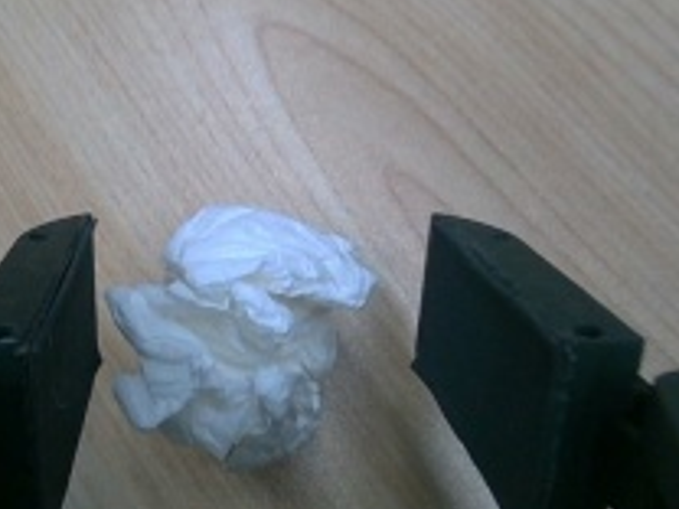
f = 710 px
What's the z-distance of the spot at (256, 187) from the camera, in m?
0.131 m or so.
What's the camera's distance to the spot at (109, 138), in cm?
Roughly 13.0 cm from the viewpoint.
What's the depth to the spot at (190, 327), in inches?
Around 3.7 in.
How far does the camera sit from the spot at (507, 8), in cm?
Somewhere near 14.5 cm.
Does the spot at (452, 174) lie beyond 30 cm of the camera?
no
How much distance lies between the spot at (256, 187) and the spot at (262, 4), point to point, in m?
About 0.039 m.
